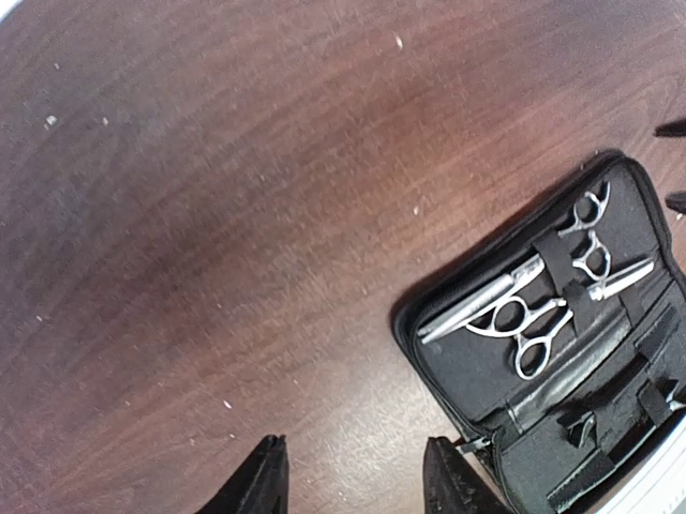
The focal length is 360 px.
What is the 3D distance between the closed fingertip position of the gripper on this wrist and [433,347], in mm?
115

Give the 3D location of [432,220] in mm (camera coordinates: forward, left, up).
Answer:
(205, -47, 28)

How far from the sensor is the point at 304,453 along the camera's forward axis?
0.203 metres

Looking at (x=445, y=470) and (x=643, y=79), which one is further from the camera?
(x=643, y=79)

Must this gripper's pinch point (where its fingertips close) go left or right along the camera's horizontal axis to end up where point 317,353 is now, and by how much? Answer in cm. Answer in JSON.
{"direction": "left", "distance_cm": 2.1}

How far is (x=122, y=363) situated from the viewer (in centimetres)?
19.3

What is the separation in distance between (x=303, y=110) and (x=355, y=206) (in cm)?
6.5

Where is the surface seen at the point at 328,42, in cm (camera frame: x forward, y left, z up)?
(19.8, 1.5, 14.3)

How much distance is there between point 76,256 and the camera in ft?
0.621

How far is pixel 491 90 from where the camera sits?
0.678 ft

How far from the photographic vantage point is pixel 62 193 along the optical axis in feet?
0.614

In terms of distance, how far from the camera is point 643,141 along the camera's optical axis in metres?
0.218

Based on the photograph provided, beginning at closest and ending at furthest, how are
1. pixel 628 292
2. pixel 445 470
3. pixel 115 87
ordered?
pixel 445 470 < pixel 115 87 < pixel 628 292

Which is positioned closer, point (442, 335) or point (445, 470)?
point (445, 470)

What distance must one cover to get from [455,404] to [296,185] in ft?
0.525

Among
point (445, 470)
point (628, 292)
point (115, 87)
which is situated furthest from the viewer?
point (628, 292)

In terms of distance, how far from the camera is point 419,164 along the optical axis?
0.204 metres

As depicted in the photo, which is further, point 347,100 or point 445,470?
point 347,100

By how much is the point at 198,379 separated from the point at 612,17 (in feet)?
1.459

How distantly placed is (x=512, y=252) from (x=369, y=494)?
18.0 centimetres

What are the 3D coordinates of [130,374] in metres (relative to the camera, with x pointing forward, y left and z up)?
(0.194, 0.141, -0.068)

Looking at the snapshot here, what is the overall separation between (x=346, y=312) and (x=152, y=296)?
117mm

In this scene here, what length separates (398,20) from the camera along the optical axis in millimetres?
201

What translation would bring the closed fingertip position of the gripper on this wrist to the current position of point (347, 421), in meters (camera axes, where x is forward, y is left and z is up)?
(0.111, 0.004, -0.040)

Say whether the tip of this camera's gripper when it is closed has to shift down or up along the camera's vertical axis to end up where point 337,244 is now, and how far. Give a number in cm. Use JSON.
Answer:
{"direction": "up", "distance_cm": 6.6}

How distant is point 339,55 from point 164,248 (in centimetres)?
16.0

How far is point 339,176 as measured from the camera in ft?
0.659
